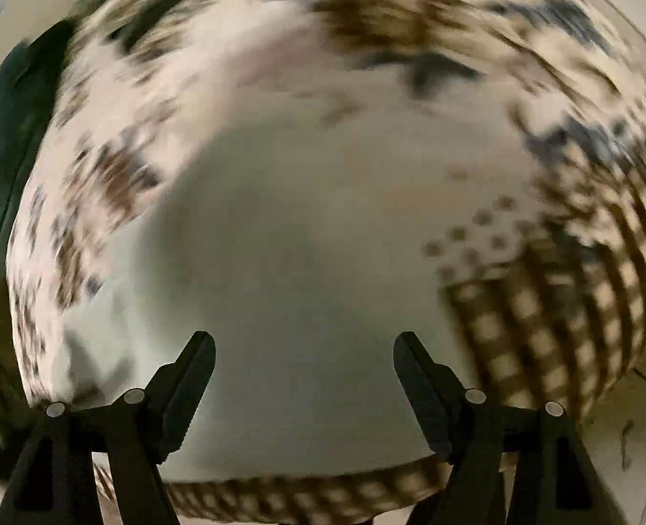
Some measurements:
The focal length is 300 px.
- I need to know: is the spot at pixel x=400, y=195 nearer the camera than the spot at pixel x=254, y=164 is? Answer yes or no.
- Yes.
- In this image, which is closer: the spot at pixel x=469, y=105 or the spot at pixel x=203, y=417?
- The spot at pixel x=469, y=105.
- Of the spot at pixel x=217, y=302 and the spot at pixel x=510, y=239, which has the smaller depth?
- The spot at pixel x=510, y=239.
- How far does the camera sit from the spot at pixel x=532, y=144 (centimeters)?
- 16.0 centimeters.
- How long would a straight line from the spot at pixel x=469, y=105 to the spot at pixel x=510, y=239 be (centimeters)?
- 10.1 centimeters.
